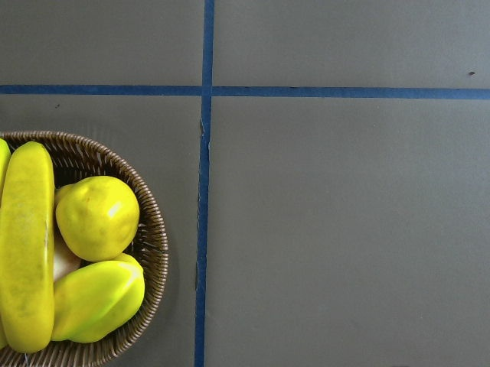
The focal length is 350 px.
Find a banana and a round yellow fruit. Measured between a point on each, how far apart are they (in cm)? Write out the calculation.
Banana: at (27, 198), depth ≈ 28.6 cm
Round yellow fruit: at (97, 210), depth ≈ 28.7 cm
Difference across the image ≈ 5.7 cm
Depth difference = 28.7 − 28.6 = 0.1 cm
Total distance = √(difference across the image² + depth difference²) = √(5.7² + 0.1²) = 5.7 cm
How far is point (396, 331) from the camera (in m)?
0.351
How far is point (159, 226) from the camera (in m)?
0.319
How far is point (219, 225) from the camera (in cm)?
36.1
